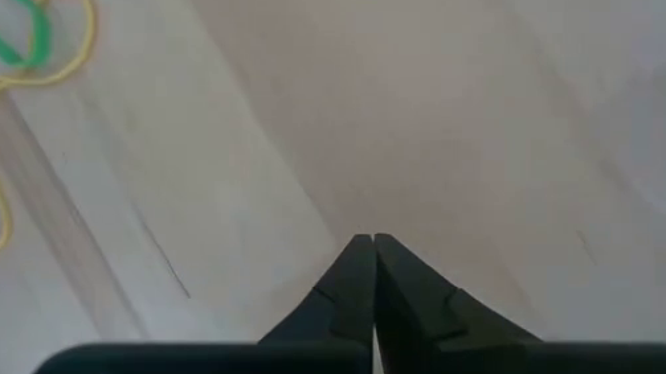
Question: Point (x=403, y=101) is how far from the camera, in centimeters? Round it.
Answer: 15 centimeters

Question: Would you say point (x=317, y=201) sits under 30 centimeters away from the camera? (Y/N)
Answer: Y

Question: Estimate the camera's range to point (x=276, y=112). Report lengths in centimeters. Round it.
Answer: 16 centimeters

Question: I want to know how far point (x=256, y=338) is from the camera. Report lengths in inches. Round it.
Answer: 7 inches

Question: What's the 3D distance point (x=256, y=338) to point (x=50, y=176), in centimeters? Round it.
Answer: 11 centimeters

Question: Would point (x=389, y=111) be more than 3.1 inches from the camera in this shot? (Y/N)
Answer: Y

